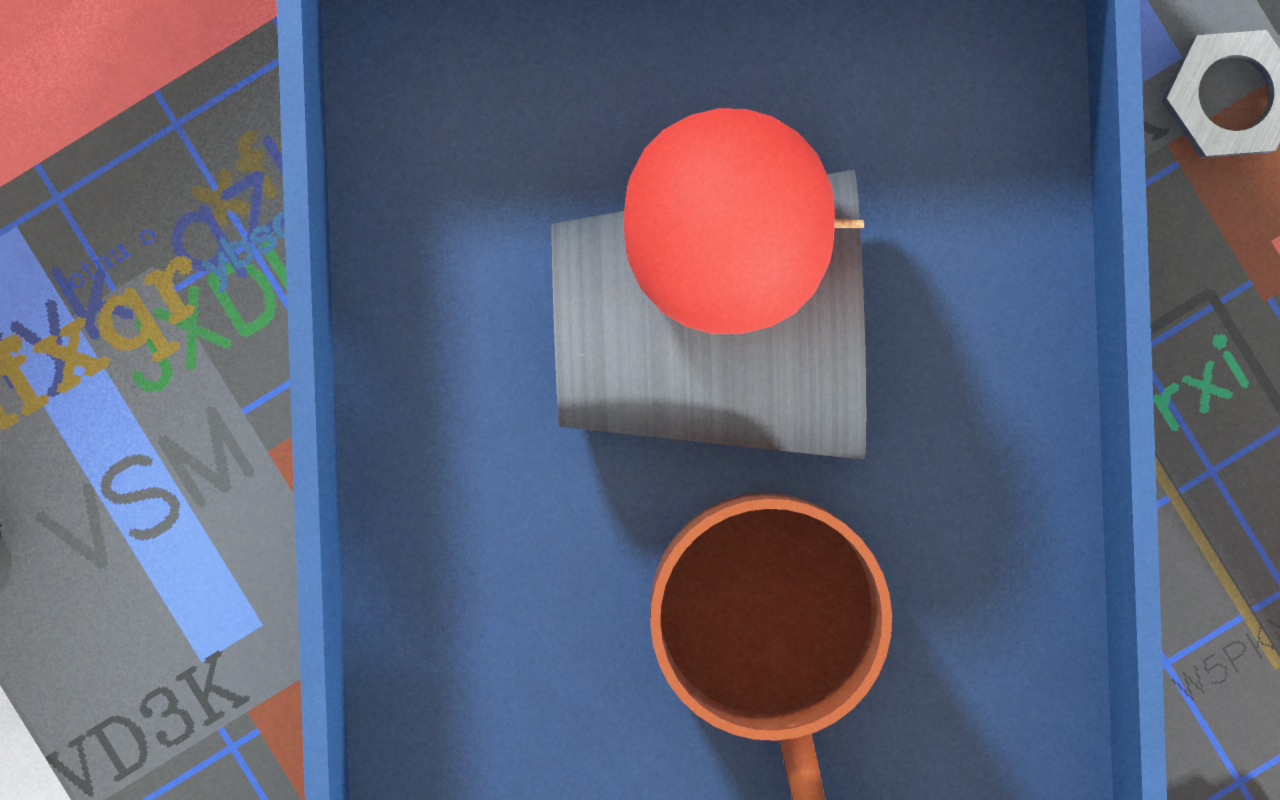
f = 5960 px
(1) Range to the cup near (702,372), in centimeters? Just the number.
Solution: 184
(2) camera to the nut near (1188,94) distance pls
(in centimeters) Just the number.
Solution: 190
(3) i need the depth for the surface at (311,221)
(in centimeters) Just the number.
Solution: 181
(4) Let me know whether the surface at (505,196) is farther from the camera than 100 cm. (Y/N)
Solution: Y.
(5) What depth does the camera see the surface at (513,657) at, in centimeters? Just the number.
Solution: 192
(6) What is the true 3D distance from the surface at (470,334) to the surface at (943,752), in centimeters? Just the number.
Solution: 20
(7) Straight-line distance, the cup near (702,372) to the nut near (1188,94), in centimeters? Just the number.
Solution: 19
